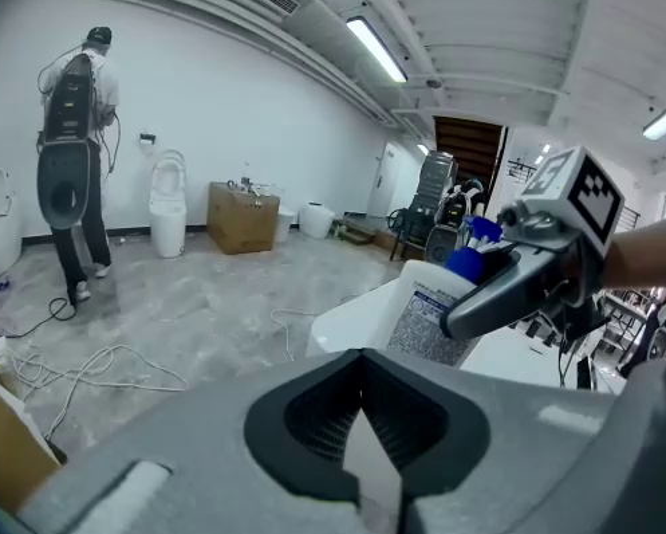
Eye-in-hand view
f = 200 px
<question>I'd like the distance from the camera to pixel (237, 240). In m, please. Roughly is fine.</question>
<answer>~2.10 metres</answer>
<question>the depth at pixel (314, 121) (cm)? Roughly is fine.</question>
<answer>~287 centimetres</answer>
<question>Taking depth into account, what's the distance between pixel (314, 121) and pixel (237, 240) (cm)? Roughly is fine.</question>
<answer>~232 centimetres</answer>
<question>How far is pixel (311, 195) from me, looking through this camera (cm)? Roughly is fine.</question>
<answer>~356 centimetres</answer>
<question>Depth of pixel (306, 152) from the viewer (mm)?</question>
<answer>~3054 millimetres</answer>
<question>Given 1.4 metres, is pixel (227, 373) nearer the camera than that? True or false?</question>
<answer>true</answer>
